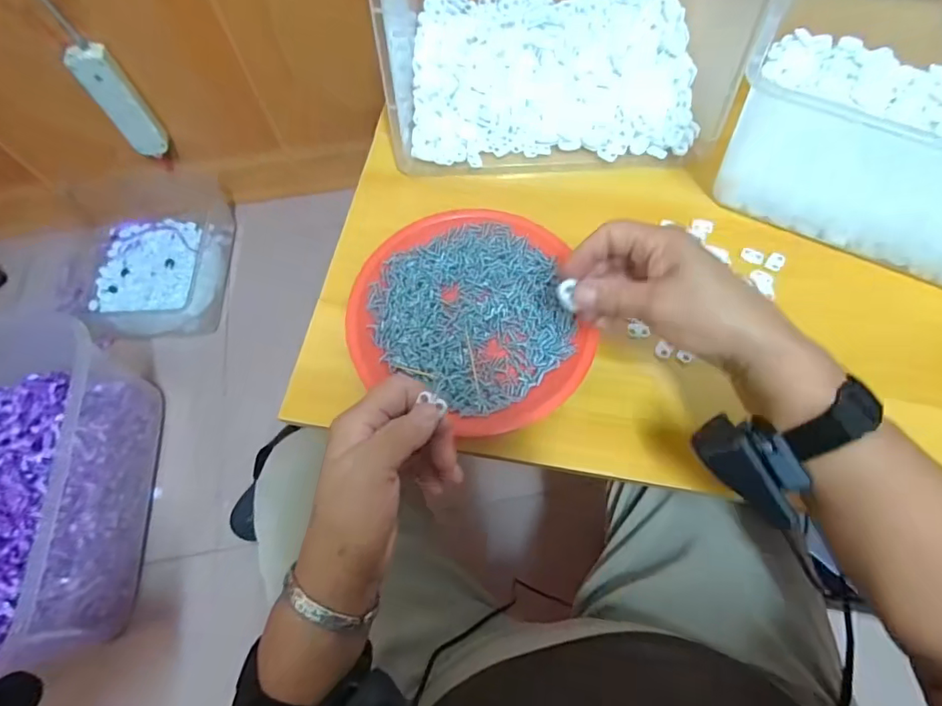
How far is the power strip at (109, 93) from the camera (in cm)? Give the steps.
Endpoints: (75, 44), (164, 156)
Physical size ≈ 22.9 cm
Size in pixels = √((164 - 75)² + (156 - 44)²) = 143 px
Focal length ≈ 520 px
Distance = focal length · physical size / size in pixels = 520 · 22.9 / 143 = 83.3 cm
